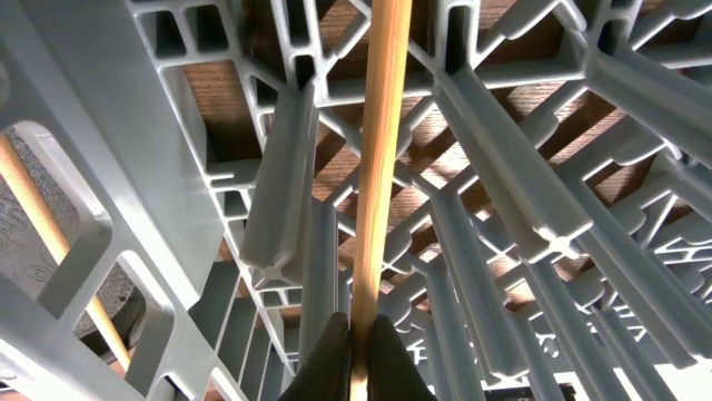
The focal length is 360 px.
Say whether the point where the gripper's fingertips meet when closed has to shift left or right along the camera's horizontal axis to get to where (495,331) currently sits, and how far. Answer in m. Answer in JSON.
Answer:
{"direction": "right", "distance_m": 0.041}

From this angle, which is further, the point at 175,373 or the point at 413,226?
the point at 413,226

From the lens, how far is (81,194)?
8.7 centimetres

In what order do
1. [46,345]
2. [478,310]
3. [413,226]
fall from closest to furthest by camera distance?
[46,345] → [478,310] → [413,226]

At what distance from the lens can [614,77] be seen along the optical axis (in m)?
0.113

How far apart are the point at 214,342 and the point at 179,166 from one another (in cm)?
7.3

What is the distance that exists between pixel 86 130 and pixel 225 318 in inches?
3.93

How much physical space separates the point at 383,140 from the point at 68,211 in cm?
16.9

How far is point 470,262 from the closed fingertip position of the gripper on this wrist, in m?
0.052

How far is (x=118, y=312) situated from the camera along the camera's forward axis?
21.6 cm

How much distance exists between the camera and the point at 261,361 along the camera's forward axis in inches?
8.05

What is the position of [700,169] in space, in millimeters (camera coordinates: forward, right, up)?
(148, 144, 12)

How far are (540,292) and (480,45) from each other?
12.4cm

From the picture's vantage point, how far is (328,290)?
0.123m

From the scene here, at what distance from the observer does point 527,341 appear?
209 mm

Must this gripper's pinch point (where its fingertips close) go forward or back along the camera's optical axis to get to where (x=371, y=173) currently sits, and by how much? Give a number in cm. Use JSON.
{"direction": "back", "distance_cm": 2.3}

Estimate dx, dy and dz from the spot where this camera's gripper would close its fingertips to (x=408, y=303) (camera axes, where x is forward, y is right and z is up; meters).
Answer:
(0.102, 0.031, -0.022)

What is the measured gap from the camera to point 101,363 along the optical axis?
0.087 m

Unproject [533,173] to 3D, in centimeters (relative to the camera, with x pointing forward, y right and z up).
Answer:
(7.4, 3.7, 0.5)

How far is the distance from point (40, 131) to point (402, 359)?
0.087 m

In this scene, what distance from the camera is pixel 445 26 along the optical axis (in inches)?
4.40

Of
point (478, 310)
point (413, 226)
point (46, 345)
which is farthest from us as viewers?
point (413, 226)

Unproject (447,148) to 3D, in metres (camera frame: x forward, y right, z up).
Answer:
(0.158, 0.042, 0.022)

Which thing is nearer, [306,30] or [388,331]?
[388,331]

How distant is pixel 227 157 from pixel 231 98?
0.027m

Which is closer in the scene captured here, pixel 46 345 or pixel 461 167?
pixel 46 345

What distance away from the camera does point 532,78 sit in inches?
4.80
